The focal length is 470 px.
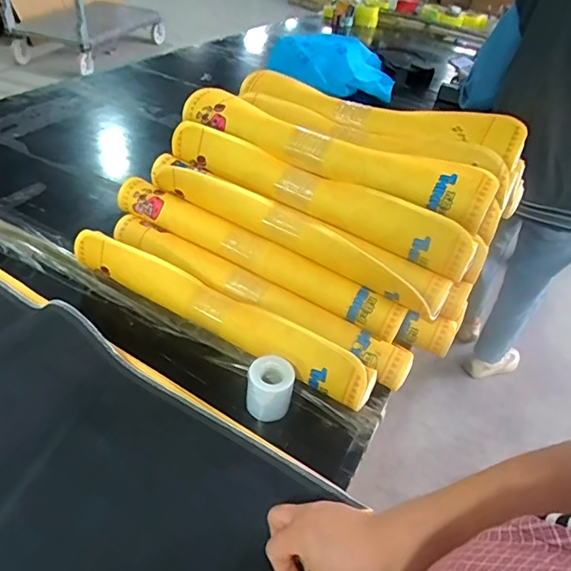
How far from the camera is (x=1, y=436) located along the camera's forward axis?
1.672ft

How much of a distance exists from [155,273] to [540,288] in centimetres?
132.1

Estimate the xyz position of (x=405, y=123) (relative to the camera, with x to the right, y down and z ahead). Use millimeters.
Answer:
(198, -266, 769)

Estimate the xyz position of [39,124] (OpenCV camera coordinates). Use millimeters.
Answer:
(-608, -398, 1156)

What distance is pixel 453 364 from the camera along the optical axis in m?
1.957

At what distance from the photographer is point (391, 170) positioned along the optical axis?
679 mm

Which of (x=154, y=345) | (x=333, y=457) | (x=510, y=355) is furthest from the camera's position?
(x=510, y=355)

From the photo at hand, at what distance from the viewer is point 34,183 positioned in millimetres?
984

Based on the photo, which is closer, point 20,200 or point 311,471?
point 311,471

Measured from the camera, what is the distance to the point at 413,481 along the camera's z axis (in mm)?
1578

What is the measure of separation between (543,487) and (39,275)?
0.758 metres

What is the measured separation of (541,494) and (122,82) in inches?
61.83

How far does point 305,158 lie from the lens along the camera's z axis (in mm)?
727

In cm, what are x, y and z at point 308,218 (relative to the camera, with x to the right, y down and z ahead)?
(3.5, -10.1, 70.4)

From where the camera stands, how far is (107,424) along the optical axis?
1.824ft

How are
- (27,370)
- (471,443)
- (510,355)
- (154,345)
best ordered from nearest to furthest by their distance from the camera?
(27,370) → (154,345) → (471,443) → (510,355)

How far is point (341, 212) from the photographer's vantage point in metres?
0.694

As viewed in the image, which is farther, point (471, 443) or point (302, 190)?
point (471, 443)

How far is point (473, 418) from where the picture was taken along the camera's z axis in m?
1.827

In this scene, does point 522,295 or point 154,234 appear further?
point 522,295

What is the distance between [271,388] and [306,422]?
9.2 centimetres

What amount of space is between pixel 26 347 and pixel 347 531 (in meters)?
0.432

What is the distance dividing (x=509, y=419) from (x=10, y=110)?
6.655 ft
